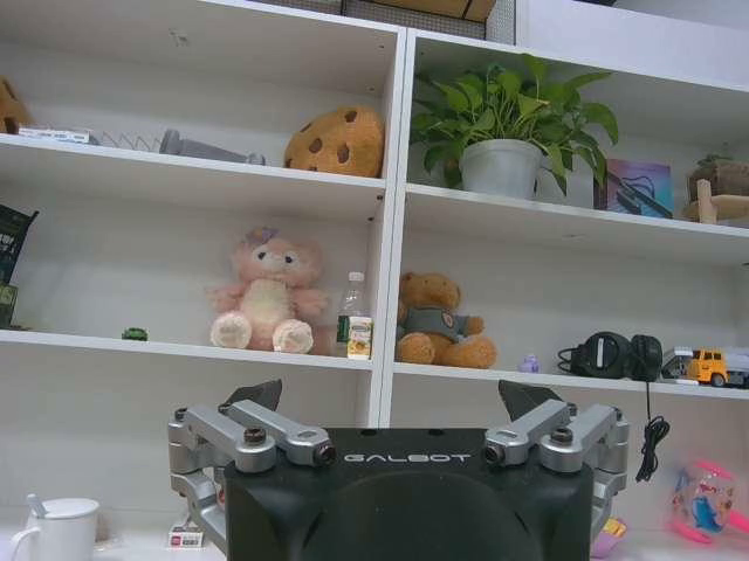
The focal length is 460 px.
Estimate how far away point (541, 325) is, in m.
1.137
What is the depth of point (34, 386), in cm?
95.8
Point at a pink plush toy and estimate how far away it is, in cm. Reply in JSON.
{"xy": [266, 310], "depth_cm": 90.5}
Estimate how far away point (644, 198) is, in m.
1.038
